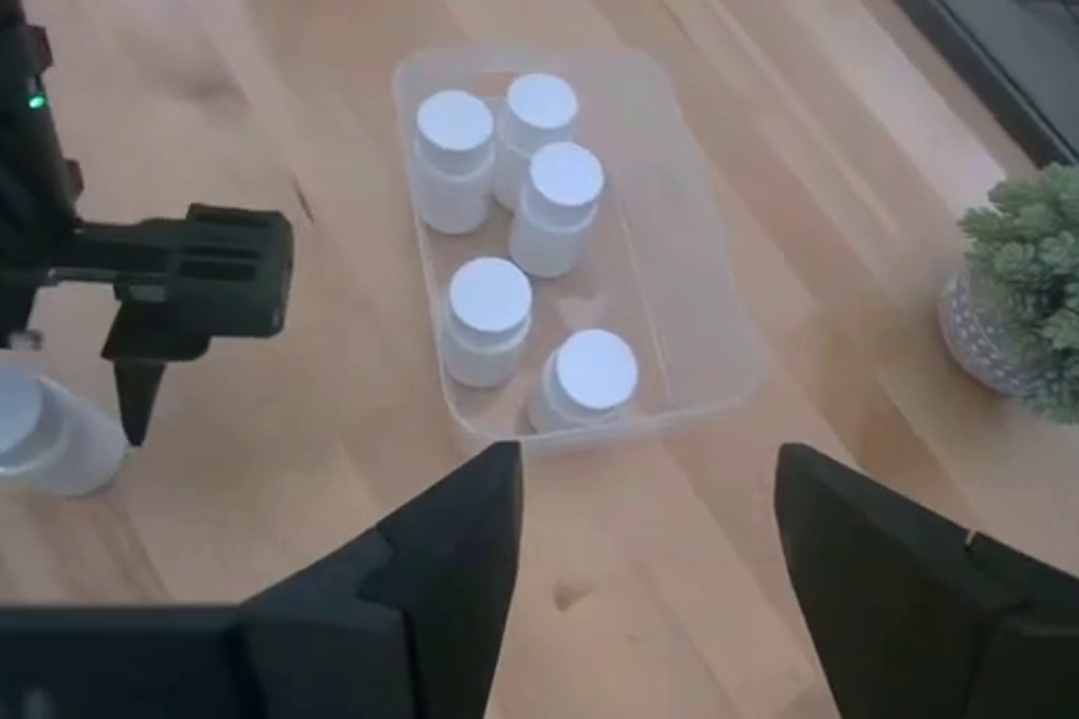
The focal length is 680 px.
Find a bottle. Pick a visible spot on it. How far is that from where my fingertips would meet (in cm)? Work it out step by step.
Where the fingertips would meet: at (646, 490), depth ≈ 10.9 cm
Bottle: at (566, 177), depth ≈ 32.8 cm
Ahead = object depth − fingertip depth = 32.8 − 10.9 = 21.9 cm
Right of the fingertips ≈ -1.7 cm
Down from the fingertips ≈ -11.4 cm
Straight-line distance = √(ahead² + right² + down²) = √(21.9² + (-1.7)² + (-11.4)²) = 24.7 cm
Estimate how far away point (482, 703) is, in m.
0.085
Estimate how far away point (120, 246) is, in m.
0.212
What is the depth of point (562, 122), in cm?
33.5
